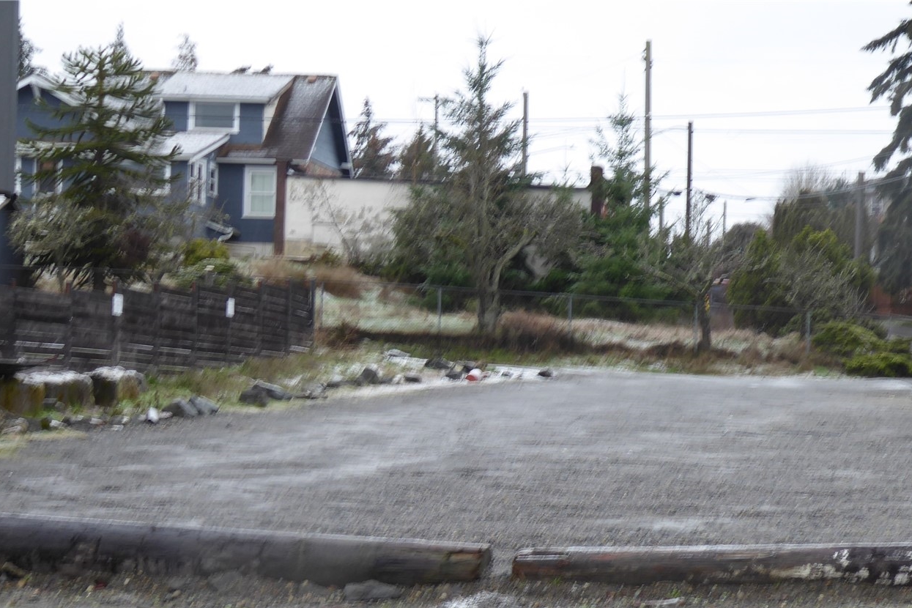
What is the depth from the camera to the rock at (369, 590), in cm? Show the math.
Opposite edges: (343, 594), (402, 589)
True size parallel to the image plane: about 30.9 cm
Apparent size = sqrt((402 - 343)^2 + (594 - 589)^2) = 59 px
Focal length: about 2540 px
Depth = focal length * true size / apparent size = 2540 * 30.9 / 59 = 1330.3 cm
